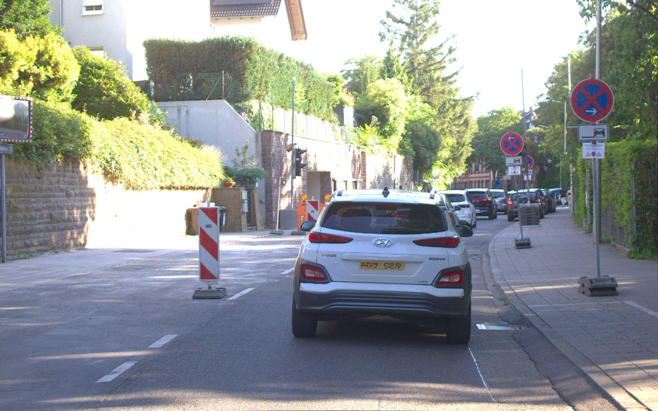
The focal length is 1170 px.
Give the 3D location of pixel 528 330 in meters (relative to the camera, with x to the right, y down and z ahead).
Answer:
(2.33, 1.48, 13.55)

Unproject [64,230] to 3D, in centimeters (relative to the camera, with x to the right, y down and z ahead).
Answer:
(-614, 68, 2750)

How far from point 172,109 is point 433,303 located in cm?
3728

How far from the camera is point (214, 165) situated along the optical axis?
39542 millimetres

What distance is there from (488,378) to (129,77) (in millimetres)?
37279

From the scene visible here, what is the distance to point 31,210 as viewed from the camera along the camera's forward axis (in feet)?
83.4

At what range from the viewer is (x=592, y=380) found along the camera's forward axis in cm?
941

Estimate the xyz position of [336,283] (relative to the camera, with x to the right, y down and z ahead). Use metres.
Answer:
(0.09, 0.78, 11.11)

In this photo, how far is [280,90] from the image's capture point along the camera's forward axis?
49803 mm

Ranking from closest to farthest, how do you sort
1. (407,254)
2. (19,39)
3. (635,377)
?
1. (635,377)
2. (407,254)
3. (19,39)

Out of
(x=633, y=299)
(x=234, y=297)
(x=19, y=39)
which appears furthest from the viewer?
(x=19, y=39)

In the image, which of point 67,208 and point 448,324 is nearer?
point 448,324

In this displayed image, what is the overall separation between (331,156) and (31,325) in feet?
137

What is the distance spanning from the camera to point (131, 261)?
2496 centimetres

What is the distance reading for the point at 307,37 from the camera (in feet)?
256

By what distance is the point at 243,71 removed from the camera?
156ft

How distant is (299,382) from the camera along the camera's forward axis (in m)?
9.36

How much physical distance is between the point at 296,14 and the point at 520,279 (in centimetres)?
5774

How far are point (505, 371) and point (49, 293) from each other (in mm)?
8898

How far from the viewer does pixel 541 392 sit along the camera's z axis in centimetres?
933

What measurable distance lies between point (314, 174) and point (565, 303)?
36.3 metres

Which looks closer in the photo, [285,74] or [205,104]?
[205,104]

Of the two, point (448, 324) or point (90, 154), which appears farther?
point (90, 154)
